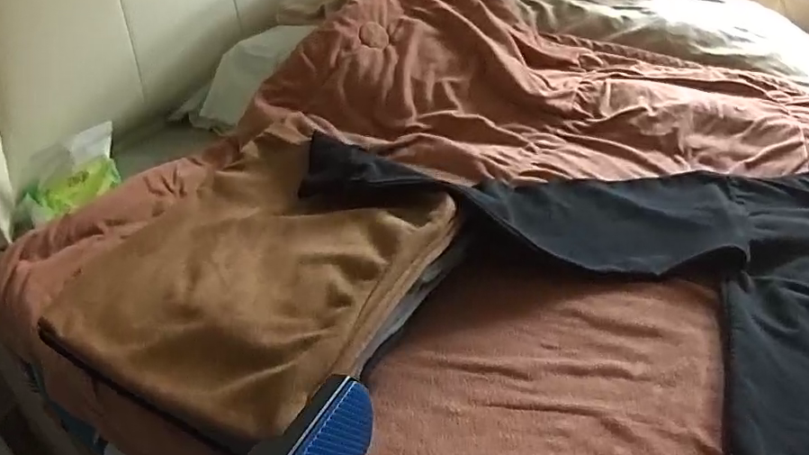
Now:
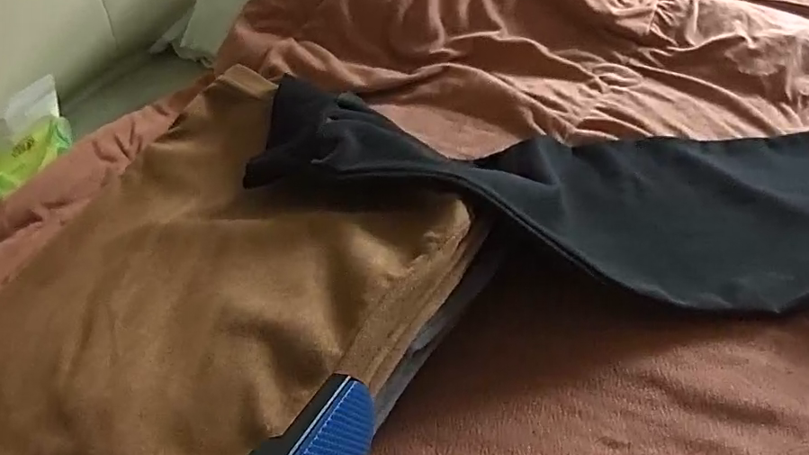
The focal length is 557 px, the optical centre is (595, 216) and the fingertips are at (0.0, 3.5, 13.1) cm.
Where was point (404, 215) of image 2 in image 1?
[414, 206]
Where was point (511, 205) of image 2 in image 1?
[479, 200]
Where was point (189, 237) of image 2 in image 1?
[262, 224]
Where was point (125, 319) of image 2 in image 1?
[225, 265]
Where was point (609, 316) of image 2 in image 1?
[544, 279]
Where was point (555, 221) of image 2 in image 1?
[508, 220]
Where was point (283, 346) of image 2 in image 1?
[350, 265]
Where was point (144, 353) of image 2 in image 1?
[246, 279]
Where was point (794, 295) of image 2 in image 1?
[670, 265]
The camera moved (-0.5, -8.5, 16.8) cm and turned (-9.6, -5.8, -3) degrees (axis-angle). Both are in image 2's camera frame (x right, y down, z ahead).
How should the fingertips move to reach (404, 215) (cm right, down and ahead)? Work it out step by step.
Match in image 1: (414, 206)
Lens distortion: small
Without the rotation = (414, 206) rotated by (9.6, 5.8, 3) degrees = (475, 105)
Parallax in y = 105 - 215 = -110 px
Pixels from centre = 105 - 216 = -111 px
Depth = (focal length × move down - pixels from centre × move ahead) / parallax = (557 × (-8.5) - (-111) × 16.8) / (-110) = (-4734.5 - (-1864.8)) / (-110) = -2869.7 / (-110) = 26.1 cm
Right of the camera ≈ -9.3 cm
Down from the camera ≈ 0.0 cm
Offset = (right, down, depth) - fingertips = (-9.3, 0.0, 26.1) - (0.0, 3.5, 13.1) = (-9.3, -3.5, 13.0) cm
Between the fingers? no
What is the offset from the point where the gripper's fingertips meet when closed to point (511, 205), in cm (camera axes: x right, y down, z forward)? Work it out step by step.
Match in image 1: (479, 200)
Lens distortion: small
Without the rotation = (479, 200) rotated by (9.6, 5.8, 3) degrees = (539, 102)
Parallax in y = 102 - 205 = -103 px
Pixels from centre = 102 - 216 = -114 px
Depth = (focal length × move down - pixels from centre × move ahead) / parallax = (557 × (-8.5) - (-114) × 16.8) / (-103) = (-4734.5 - (-1915.2)) / (-103) = -2819.3 / (-103) = 27.4 cm
Right of the camera = (x - centre x) × depth / focal length = (511 - 595) × 27.4 / 557 = -4.1 cm
Down from the camera = (y - centre y) × depth / focal length = (205 - 216) × 27.4 / 557 = -0.5 cm
Offset = (right, down, depth) - fingertips = (-4.1, -0.5, 27.4) - (0.0, 3.5, 13.1) = (-4.1, -4.0, 14.3) cm
Between the fingers? no
